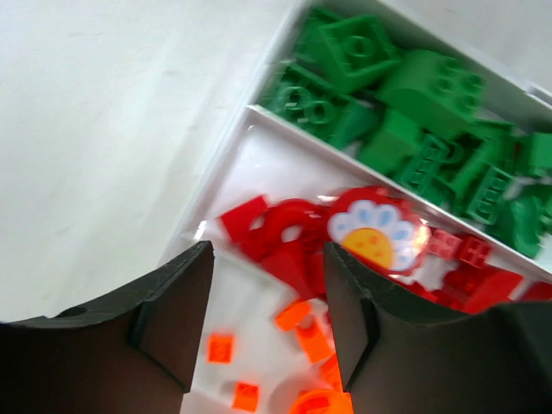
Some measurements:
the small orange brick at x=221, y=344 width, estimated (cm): 1.5
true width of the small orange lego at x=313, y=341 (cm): 1.6
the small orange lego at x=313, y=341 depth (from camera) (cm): 21.1
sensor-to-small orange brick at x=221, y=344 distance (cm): 22.0
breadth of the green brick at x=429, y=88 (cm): 4.6
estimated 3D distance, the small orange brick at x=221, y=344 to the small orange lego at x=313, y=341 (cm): 6.0
